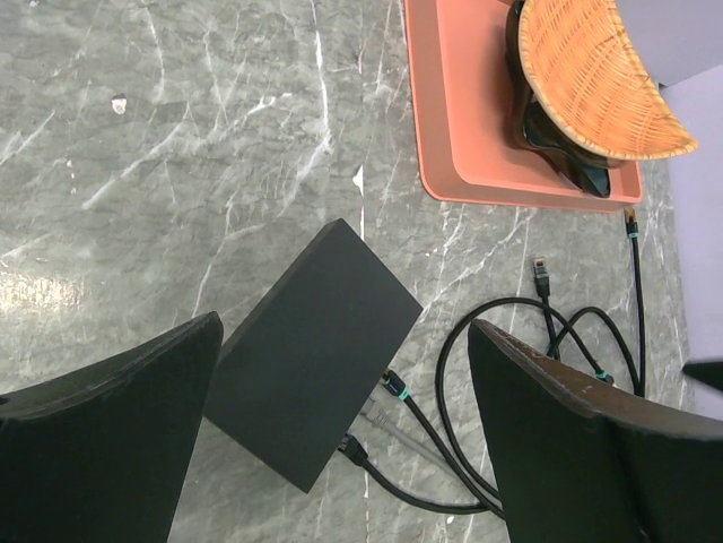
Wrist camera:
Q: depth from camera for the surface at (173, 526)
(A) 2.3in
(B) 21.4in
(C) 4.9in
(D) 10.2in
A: (D) 10.2in
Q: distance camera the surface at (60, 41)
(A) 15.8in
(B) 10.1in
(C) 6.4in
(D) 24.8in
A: (B) 10.1in
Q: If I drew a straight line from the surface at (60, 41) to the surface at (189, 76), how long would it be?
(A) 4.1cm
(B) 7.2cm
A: (B) 7.2cm
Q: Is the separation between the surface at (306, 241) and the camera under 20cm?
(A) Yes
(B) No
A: (B) No
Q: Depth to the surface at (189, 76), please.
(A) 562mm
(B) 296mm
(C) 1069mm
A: (B) 296mm
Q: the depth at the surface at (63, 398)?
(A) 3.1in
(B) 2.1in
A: (A) 3.1in
